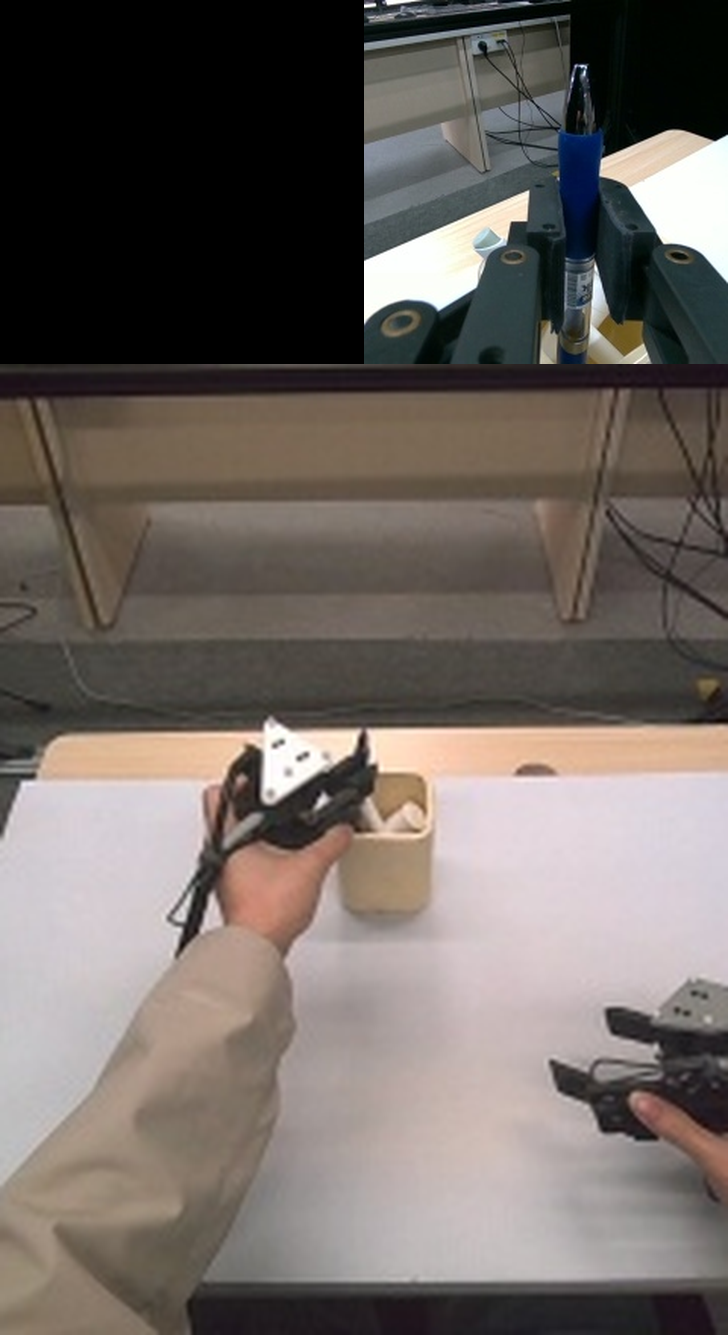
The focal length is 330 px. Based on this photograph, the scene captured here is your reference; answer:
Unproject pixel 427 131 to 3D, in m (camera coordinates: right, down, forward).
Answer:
(-0.847, -0.362, 2.348)

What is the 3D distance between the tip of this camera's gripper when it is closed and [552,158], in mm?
1796

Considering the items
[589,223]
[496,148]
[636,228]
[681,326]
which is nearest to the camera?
[681,326]

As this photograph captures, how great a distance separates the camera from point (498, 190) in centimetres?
167.7

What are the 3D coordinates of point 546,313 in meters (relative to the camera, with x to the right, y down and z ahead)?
(0.000, 0.031, 0.076)

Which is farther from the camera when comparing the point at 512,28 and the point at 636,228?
the point at 512,28

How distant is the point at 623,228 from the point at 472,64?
1534mm

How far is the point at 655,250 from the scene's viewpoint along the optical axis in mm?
72

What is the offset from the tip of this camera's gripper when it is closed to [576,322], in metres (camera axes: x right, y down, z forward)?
(0.000, 0.040, -0.003)

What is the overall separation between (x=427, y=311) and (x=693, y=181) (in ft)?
1.288

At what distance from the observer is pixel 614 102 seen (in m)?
1.362

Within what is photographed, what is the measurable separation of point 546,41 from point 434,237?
4.868ft

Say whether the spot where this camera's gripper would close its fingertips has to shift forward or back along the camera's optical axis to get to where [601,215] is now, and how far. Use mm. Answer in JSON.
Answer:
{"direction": "back", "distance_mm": 18}

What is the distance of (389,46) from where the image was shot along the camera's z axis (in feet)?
4.176

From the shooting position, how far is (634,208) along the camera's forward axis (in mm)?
87

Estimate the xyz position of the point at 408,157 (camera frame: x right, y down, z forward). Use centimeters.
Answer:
(-84.8, -15.5, 203.9)

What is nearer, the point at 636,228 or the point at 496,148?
the point at 636,228

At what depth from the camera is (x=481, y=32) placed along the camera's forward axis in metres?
1.426

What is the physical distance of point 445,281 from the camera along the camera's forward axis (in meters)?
0.290

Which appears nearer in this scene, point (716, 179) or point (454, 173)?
point (716, 179)

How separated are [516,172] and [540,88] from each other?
18.28 inches

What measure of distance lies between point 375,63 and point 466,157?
0.752 meters

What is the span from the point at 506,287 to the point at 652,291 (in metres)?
0.034

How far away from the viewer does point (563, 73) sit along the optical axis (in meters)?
1.780

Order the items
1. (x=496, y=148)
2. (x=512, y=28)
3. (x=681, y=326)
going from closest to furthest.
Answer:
(x=681, y=326)
(x=512, y=28)
(x=496, y=148)

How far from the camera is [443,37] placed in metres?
1.339

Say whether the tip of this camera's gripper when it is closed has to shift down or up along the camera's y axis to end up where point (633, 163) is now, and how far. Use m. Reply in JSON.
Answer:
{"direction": "up", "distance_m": 0.035}
